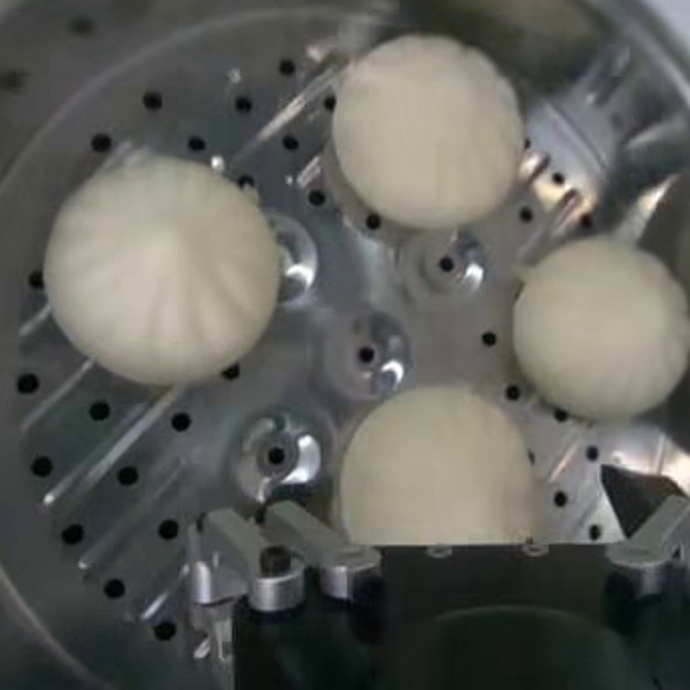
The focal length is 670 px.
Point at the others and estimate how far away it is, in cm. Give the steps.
Location: (162, 271)
Edge pixels: (63, 207), (260, 334)
Size in pixels = √((260 − 63)² + (334 − 207)²) = 234 px
Real size ≈ 7.3 cm
Depth = focal length × real size ÷ size in pixels = 670 × 7.3 ÷ 234 = 20.9 cm
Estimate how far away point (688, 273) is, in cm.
27.4
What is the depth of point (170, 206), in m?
0.21
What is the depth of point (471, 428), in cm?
23.4
